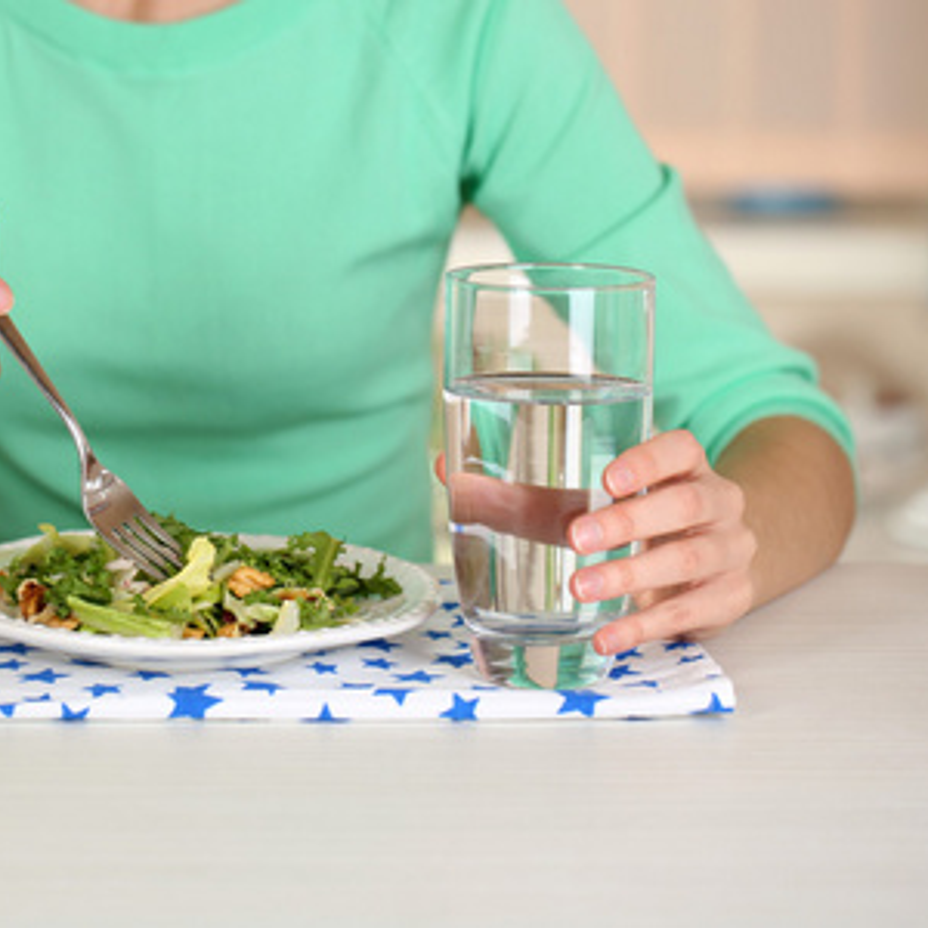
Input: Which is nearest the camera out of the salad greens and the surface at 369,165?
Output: The salad greens
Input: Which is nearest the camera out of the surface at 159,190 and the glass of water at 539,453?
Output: The glass of water at 539,453
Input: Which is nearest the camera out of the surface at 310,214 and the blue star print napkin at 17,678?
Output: The blue star print napkin at 17,678
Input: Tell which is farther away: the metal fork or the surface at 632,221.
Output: The surface at 632,221
